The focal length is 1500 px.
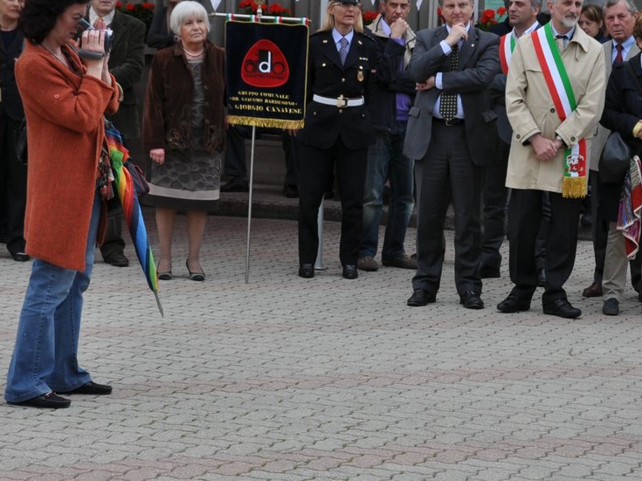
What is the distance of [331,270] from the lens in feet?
39.0

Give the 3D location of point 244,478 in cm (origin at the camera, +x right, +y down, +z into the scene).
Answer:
(-30, 95, 611)

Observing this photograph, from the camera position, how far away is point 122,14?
11.8 m

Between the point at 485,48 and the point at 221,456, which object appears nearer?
the point at 221,456

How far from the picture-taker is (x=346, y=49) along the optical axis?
1133 centimetres

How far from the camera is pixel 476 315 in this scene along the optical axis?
1002 centimetres

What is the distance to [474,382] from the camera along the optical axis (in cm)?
794

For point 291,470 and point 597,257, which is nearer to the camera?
point 291,470

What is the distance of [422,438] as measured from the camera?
22.2 feet

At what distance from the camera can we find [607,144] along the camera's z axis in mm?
10188

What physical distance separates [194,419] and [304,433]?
1.86 feet

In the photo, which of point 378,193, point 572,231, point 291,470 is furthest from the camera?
point 378,193

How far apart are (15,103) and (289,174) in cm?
385

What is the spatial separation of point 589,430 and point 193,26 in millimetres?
5345

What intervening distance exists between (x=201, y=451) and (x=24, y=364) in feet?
3.99

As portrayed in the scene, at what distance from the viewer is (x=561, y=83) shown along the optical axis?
32.0 feet

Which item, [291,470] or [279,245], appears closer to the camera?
[291,470]

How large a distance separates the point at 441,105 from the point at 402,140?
2.00 m

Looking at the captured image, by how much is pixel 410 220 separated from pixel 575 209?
179 inches

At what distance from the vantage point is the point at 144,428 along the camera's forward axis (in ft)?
22.7

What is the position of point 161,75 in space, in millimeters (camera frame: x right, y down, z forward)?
(-1171, -1217, 11172)

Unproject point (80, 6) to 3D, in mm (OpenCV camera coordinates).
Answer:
(-1122, -1100, 7145)

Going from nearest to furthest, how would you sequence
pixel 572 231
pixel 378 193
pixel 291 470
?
pixel 291 470, pixel 572 231, pixel 378 193
